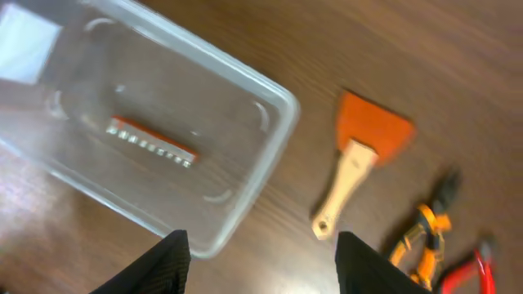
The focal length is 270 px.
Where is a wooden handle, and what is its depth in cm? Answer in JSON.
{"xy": [358, 158], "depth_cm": 32.8}
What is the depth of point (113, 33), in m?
0.355
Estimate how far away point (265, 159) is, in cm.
35.2
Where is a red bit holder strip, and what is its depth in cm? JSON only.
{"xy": [122, 127], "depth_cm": 35.2}
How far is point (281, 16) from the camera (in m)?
0.339
